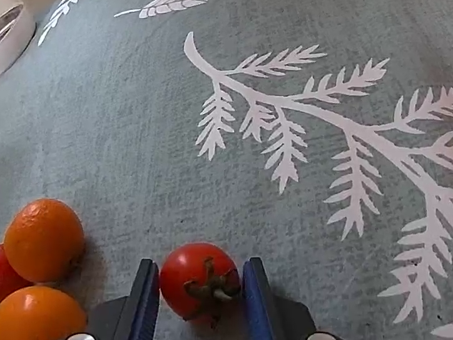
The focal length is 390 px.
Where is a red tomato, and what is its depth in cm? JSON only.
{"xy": [197, 278], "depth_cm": 11.4}
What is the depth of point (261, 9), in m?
0.232
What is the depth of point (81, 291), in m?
0.160
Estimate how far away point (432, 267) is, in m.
0.102
